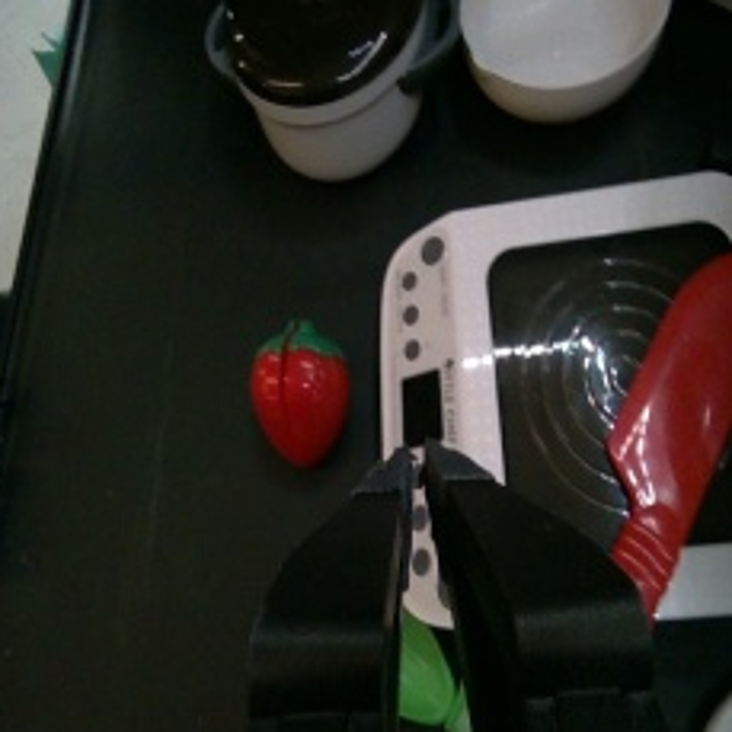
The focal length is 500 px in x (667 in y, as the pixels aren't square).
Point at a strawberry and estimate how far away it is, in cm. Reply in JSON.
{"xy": [298, 391], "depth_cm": 23.2}
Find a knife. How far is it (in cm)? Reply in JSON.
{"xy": [704, 385], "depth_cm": 20.9}
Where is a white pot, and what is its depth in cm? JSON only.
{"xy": [330, 81], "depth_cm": 26.4}
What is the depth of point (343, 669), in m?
0.071
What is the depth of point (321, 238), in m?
0.306
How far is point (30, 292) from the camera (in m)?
0.328
